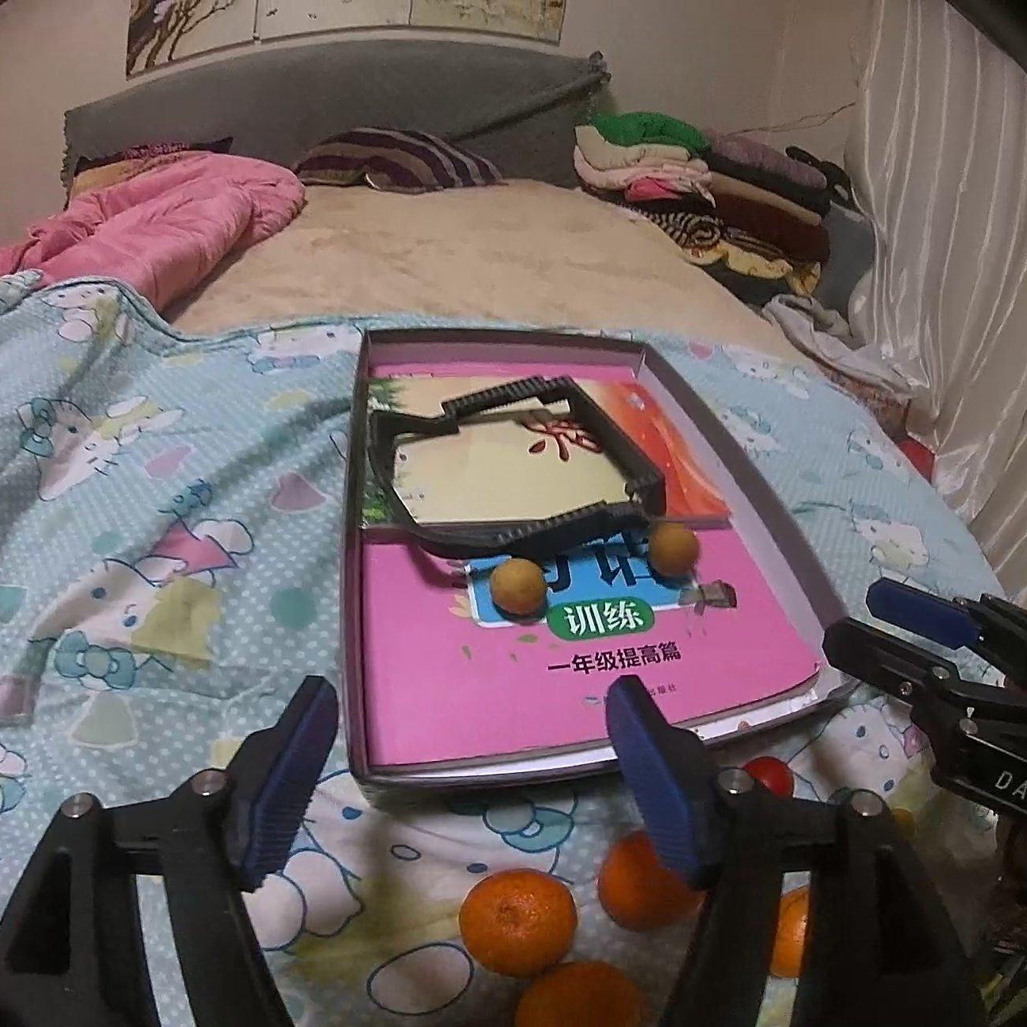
For my lab report, what is the width of the small round yellow-brown fruit near (518, 586)?
Answer: 2.3cm
